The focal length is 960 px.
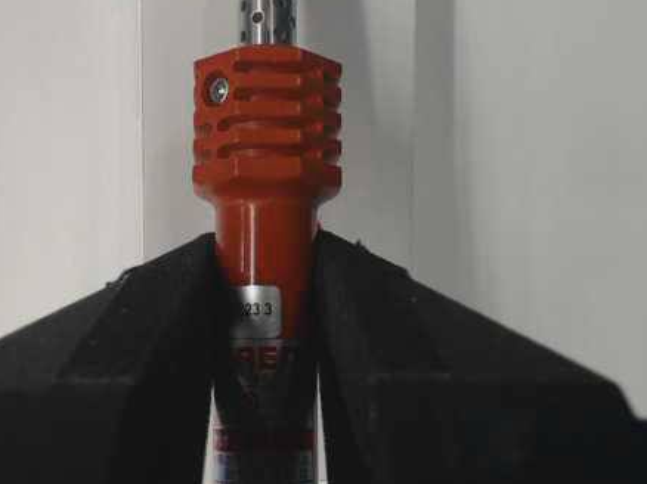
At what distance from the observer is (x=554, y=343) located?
0.222 meters

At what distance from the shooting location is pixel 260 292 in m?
0.145

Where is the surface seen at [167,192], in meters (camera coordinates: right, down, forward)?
(-0.031, -0.010, 0.191)

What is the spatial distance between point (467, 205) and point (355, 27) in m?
0.048

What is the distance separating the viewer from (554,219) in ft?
0.718

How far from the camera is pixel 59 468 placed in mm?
68

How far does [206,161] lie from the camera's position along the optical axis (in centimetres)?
15.3

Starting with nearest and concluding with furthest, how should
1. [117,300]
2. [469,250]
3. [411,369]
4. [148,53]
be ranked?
[411,369] → [117,300] → [148,53] → [469,250]

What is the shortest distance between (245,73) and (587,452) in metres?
0.092

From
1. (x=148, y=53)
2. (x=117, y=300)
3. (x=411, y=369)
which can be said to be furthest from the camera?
(x=148, y=53)

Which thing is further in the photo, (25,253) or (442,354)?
(25,253)

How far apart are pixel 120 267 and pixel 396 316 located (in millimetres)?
112

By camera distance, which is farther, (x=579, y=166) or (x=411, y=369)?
(x=579, y=166)

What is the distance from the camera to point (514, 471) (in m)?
0.070

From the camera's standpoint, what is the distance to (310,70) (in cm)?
15.1

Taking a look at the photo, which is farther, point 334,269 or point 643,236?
point 643,236

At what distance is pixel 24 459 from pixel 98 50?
0.472 feet

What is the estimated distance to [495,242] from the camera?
21.7 cm

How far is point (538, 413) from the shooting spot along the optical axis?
0.248 ft

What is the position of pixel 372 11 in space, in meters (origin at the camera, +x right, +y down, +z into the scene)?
(0.010, -0.047, 0.196)

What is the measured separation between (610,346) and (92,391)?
0.170 m

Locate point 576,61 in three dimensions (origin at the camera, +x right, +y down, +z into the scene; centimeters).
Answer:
(5.6, -4.0, 21.7)
